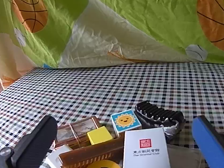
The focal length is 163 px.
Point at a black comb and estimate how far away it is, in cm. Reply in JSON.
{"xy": [158, 115], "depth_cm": 18.9}
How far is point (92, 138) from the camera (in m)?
0.183
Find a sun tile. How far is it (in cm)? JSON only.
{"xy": [126, 120], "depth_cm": 20.5}
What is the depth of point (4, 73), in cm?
47.7
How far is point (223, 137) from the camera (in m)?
0.074
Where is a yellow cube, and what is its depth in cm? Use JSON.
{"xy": [99, 134], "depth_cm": 18.9}
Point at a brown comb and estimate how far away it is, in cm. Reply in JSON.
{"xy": [89, 157], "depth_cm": 14.3}
